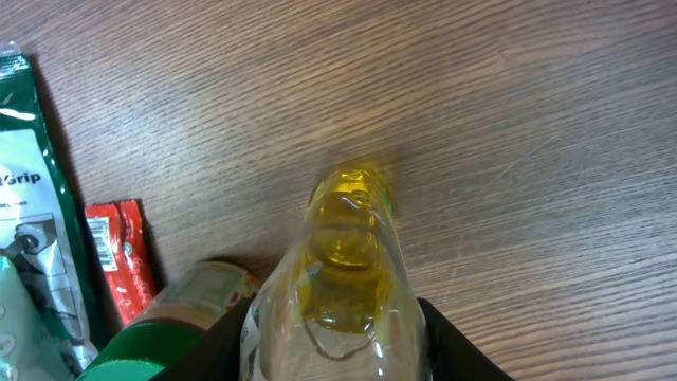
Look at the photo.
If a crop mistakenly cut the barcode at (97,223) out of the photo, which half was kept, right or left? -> Right
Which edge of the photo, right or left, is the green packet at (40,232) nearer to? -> Left
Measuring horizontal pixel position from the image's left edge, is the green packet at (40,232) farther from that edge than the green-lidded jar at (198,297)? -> No
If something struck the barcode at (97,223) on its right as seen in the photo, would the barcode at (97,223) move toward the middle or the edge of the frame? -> The edge
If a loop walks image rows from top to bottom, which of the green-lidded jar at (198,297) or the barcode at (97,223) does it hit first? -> The barcode
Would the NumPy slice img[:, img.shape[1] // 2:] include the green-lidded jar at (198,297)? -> No
